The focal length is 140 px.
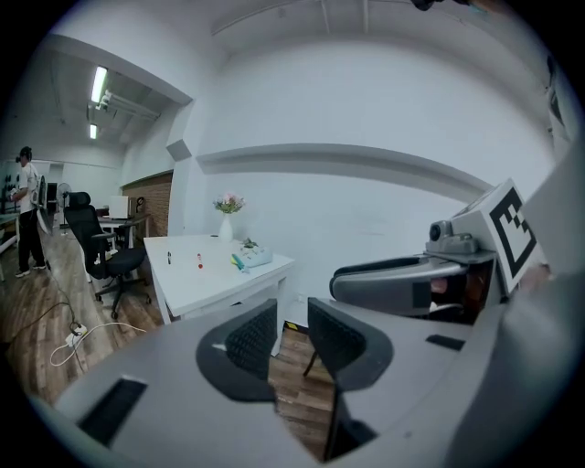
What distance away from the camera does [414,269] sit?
0.247 feet

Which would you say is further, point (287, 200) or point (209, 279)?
point (287, 200)

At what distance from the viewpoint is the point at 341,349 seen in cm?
6.6

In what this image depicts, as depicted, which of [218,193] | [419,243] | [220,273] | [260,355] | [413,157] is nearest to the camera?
[260,355]

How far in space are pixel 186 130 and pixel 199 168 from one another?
0.421 m

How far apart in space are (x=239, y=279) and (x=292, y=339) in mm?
875

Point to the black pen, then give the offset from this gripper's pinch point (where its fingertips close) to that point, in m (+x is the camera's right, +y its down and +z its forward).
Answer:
[168,258], offset (-0.544, 0.052, 0.353)

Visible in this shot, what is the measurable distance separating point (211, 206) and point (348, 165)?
1325 millimetres

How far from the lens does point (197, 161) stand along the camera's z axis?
1.180 m

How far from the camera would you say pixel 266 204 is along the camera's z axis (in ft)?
3.527

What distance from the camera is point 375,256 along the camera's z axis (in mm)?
836

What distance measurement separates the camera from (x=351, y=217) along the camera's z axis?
87.0cm

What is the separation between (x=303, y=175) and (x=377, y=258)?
0.771 metres

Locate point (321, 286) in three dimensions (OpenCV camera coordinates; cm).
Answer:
(19.8, 39.3, 97.4)

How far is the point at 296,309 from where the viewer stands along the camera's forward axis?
3.453 feet

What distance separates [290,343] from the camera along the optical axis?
91.1 centimetres

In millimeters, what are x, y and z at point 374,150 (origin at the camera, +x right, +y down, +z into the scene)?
(475, -498, 682)

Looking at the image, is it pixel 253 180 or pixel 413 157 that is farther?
pixel 253 180
